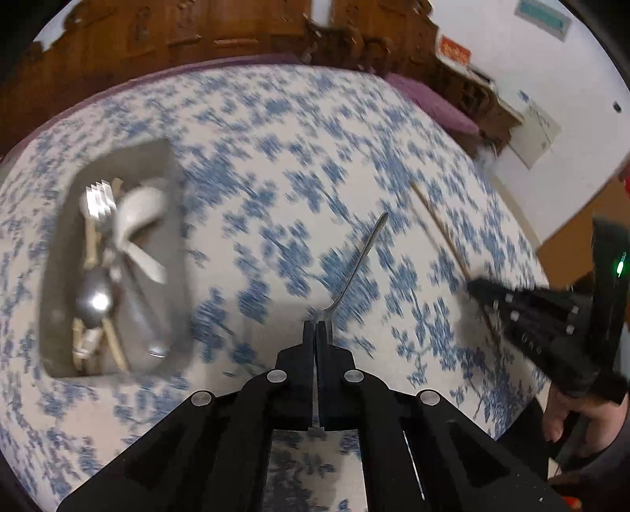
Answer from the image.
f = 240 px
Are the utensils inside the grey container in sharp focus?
No, they look somewhat blurry.

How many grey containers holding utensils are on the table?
There is one grey container holding utensils on the table.

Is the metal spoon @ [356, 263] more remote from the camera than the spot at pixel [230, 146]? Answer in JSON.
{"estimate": false}

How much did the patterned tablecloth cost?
The photo can't show what the tablecloth cost.

